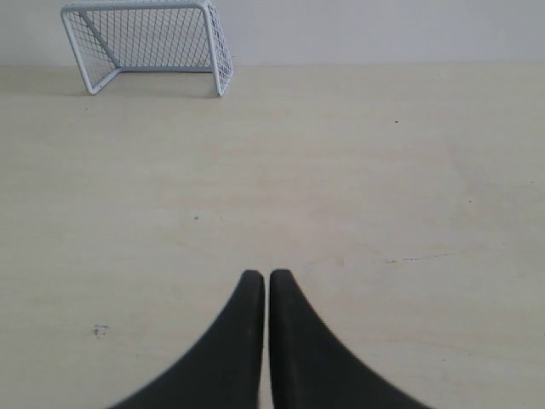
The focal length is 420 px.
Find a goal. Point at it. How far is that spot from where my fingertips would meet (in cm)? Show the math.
Where the fingertips would meet: at (269, 298), depth ≈ 12.0 cm
Goal: at (134, 36), depth ≈ 64.6 cm
Ahead = object depth - fingertip depth = 64.6 - 12.0 = 52.6 cm
Right of the fingertips ≈ -20.8 cm
Down from the fingertips ≈ -26.3 cm
Distance = √(ahead² + right² + down²) = √(52.6² + (-20.8)² + (-26.3)²) = 62.4 cm
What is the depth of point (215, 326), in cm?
8.5
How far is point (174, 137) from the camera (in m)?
0.518
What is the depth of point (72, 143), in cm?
52.2
